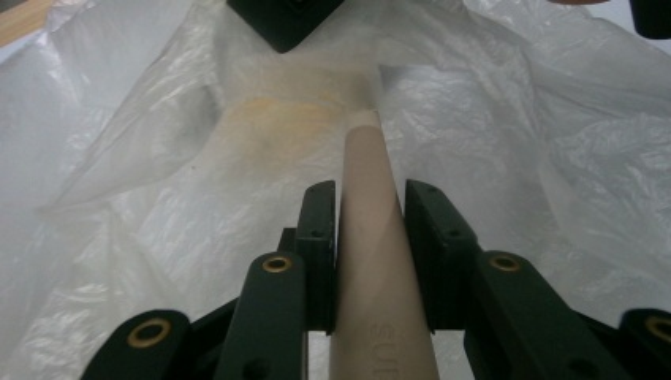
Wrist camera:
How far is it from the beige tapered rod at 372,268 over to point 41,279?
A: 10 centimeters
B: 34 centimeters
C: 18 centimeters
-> C
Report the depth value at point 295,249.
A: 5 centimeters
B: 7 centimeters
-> B
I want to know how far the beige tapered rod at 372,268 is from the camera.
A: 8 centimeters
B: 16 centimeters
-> A
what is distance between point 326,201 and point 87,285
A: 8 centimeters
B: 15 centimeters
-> B
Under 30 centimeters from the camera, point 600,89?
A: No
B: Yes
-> B
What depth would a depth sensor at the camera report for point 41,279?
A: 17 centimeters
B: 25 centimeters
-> A
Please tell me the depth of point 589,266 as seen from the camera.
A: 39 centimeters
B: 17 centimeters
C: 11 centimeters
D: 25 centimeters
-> B
